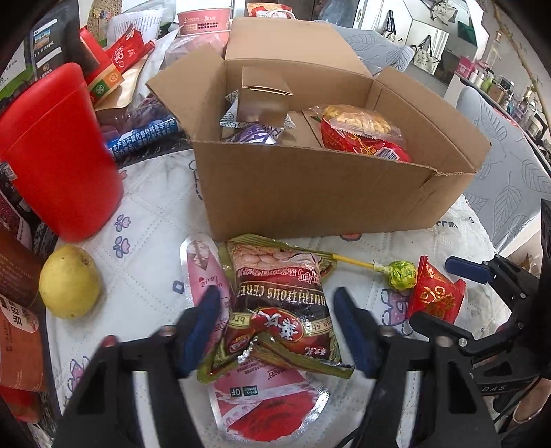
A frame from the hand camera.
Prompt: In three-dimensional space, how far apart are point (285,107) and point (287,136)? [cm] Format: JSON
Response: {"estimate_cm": 7.6}

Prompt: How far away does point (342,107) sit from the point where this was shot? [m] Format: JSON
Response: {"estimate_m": 0.224}

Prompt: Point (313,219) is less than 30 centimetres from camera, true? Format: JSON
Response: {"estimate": true}

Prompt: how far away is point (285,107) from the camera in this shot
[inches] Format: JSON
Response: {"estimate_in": 6.4}

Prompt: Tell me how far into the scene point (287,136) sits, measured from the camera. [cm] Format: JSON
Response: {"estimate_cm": 23.8}

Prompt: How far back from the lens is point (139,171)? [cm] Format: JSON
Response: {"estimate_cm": 19.3}

